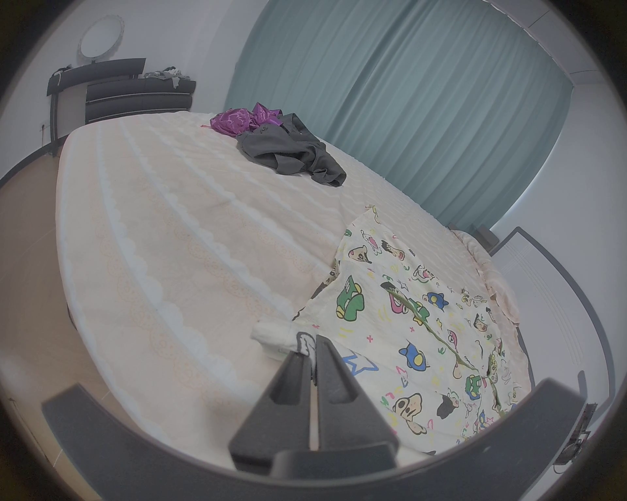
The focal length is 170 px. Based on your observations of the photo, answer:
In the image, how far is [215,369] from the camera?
0.312 feet

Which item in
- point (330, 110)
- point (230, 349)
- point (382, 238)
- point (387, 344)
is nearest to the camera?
point (230, 349)

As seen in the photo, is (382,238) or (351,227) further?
(382,238)

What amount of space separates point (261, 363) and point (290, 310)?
2.18 inches

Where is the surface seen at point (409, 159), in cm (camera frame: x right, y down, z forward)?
(82.8, -78.5, 121.9)

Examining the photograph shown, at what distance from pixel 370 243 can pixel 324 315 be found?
0.650ft

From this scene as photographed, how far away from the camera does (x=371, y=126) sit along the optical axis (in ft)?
3.969

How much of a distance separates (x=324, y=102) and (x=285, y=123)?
1258 mm

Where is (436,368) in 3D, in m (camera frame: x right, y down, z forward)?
(0.164, 0.156, 0.164)

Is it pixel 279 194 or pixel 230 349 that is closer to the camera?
pixel 230 349

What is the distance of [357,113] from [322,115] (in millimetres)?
326

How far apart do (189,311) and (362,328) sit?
0.164m

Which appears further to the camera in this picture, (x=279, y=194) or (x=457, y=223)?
(x=457, y=223)

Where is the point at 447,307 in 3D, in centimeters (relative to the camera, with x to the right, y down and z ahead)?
(25.9, 11.0, 26.4)

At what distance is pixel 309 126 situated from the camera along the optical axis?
4.629ft

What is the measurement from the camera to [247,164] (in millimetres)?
328

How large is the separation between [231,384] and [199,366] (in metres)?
0.027

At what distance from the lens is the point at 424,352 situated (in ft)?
0.575

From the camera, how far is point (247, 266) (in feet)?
0.551

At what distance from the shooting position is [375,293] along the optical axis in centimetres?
18.7

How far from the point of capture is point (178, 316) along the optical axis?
106mm

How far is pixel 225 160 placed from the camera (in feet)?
0.998

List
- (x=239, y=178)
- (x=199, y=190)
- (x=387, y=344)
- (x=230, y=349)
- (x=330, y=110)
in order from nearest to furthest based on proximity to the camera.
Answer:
(x=230, y=349), (x=387, y=344), (x=199, y=190), (x=239, y=178), (x=330, y=110)
